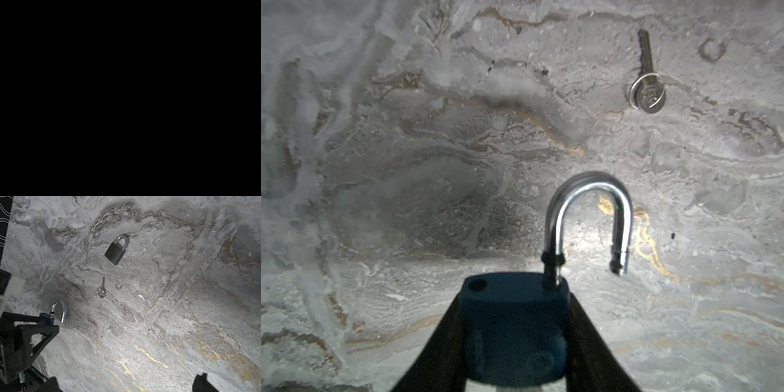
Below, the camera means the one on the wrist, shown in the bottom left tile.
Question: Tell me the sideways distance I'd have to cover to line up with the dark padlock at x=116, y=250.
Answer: 1.5 centimetres left

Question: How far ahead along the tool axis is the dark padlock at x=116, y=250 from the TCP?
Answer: about 22.6 centimetres

